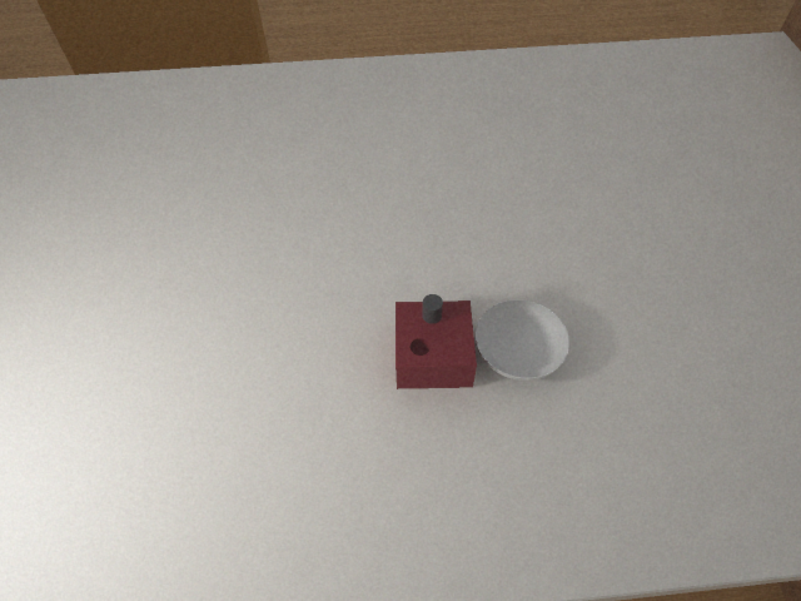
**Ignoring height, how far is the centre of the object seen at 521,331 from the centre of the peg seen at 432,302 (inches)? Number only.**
4.7

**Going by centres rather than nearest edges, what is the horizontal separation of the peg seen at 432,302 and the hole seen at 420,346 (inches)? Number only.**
2.0

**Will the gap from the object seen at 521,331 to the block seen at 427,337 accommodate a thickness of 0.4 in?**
Nope

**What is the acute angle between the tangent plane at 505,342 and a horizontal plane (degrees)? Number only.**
0

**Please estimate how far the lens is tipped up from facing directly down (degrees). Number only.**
36

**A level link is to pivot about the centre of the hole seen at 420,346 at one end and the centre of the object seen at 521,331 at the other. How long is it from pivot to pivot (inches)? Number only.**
5.5

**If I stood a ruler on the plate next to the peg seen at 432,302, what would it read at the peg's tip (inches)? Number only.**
1.2

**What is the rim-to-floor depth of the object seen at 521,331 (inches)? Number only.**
1.1

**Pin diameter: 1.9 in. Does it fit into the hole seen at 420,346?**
Nope

